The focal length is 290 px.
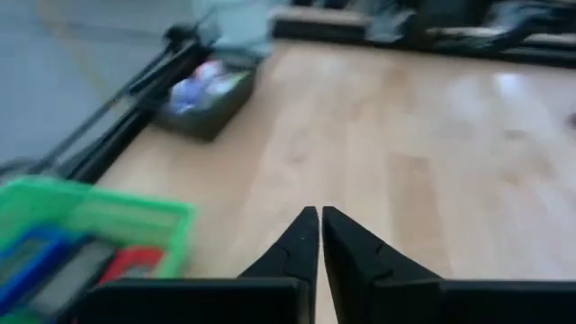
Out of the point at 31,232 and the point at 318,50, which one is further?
the point at 318,50

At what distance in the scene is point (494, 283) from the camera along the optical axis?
3.5cm

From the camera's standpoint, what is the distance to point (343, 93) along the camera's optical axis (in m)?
0.420

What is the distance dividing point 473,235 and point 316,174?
6.17 inches

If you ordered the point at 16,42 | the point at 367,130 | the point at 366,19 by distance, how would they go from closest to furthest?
the point at 367,130 → the point at 366,19 → the point at 16,42

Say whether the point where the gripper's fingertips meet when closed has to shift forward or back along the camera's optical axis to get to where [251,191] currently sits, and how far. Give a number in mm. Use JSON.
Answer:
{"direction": "forward", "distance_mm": 183}

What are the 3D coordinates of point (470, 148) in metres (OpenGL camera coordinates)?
(0.214, 0.020, -0.344)

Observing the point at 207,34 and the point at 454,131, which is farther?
the point at 207,34

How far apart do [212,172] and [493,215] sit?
0.282 meters

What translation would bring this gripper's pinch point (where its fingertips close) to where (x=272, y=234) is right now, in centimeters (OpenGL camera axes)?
(-2.6, -4.3, -15.0)

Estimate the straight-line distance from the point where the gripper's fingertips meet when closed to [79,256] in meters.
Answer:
0.195

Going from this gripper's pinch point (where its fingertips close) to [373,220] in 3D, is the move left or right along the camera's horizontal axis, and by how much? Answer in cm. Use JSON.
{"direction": "right", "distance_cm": 6.7}

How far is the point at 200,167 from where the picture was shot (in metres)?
0.314

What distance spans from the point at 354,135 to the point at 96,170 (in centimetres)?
28.5

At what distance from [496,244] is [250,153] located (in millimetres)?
253

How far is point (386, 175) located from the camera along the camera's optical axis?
1.023ft

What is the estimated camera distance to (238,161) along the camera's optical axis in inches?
12.65

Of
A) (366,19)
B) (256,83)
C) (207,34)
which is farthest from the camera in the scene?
(366,19)

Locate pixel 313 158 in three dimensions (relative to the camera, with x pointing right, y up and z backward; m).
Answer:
(0.026, 0.007, -0.326)

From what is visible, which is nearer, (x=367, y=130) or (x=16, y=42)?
(x=367, y=130)

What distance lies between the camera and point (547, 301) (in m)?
0.035

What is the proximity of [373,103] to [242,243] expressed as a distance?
26.5 centimetres

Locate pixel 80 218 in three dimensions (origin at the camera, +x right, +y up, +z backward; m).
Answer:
(-0.170, -0.043, -0.234)

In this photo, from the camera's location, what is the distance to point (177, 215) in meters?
0.213

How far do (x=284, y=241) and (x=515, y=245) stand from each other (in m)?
0.275

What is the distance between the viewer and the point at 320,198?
0.947 ft

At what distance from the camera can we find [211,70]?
37.3 centimetres
